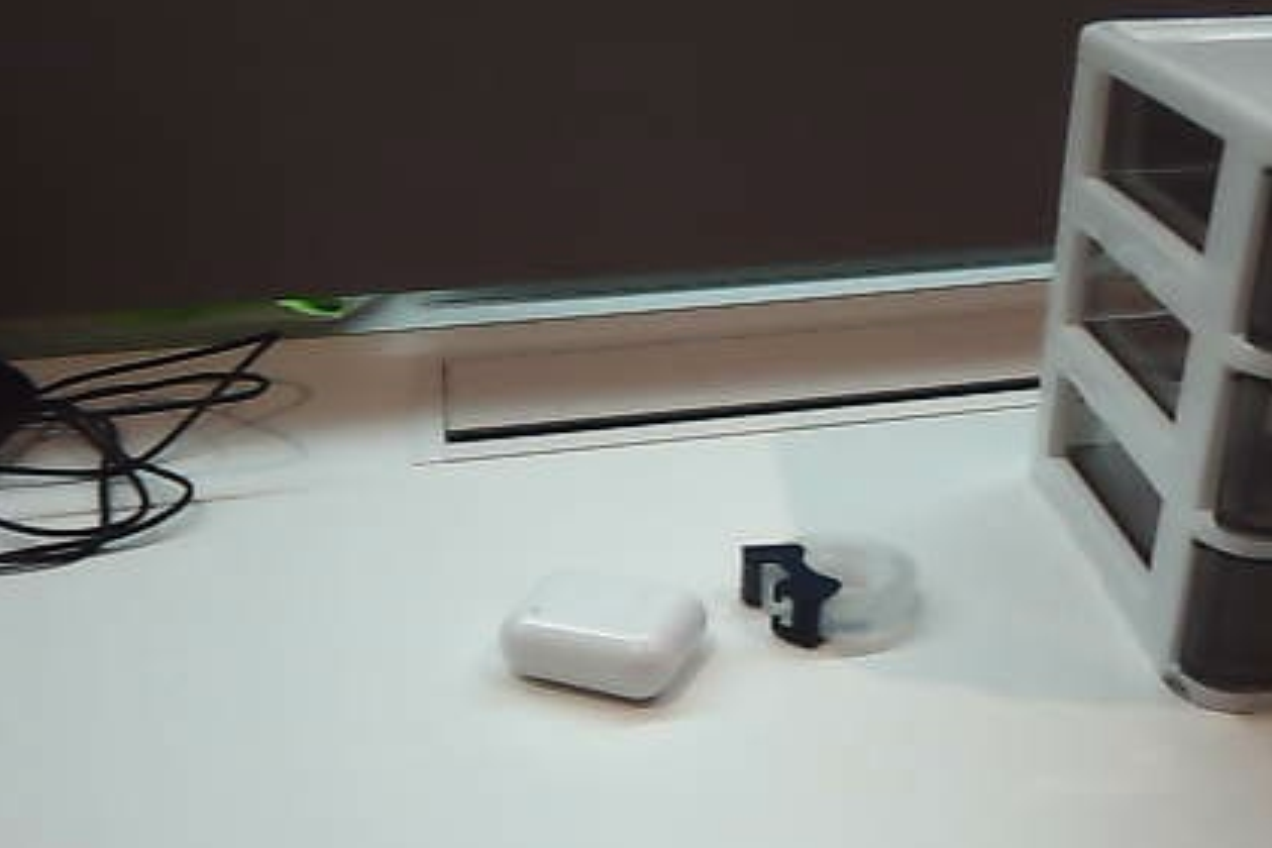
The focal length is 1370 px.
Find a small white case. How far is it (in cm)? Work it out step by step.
Position in the image: (589, 628)
Opposite edges: (513, 614), (694, 651)
Apparent span = sqrt((694 - 513)**2 + (651 - 614)**2) = 185 px
True span ~ 5.3 cm
Depth = focal length * true span / apparent span = 1370 * 5.3 / 185 = 39.2 cm
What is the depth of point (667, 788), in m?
0.364
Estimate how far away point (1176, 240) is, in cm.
37.9
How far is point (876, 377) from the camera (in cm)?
60.9
